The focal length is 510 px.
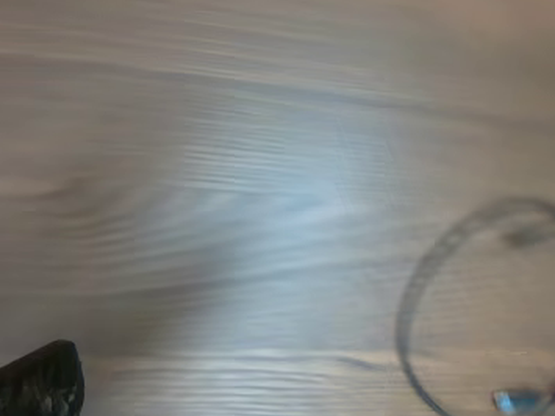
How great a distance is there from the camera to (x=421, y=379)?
42.2 cm

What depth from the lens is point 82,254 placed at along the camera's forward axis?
1.253 ft

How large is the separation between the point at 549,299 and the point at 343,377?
0.210 metres

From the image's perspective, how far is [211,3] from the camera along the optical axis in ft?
1.343

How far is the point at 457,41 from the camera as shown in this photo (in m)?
0.448

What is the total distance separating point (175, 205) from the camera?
0.395 m

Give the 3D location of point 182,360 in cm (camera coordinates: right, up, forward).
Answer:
(-6.9, -11.3, 39.0)

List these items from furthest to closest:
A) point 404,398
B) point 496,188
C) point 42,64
point 496,188, point 404,398, point 42,64

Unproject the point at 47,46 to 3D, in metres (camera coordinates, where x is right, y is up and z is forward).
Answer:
(-0.166, 0.118, 0.386)

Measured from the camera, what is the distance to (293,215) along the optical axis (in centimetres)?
41.1

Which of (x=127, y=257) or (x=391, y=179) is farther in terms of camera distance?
(x=391, y=179)

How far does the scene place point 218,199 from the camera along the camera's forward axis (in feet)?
1.316

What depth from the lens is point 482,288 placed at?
43.7 centimetres

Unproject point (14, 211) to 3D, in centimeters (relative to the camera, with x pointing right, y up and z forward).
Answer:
(-18.2, -0.2, 37.6)

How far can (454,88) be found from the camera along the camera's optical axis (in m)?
0.444

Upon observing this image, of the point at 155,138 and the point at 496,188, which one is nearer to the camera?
the point at 155,138

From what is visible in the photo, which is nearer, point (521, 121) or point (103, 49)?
point (103, 49)

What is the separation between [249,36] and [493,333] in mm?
331

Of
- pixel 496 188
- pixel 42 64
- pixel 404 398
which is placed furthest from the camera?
pixel 496 188

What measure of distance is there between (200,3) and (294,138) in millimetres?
130

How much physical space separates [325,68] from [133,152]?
0.169m

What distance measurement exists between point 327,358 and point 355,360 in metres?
0.024

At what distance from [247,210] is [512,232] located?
242mm
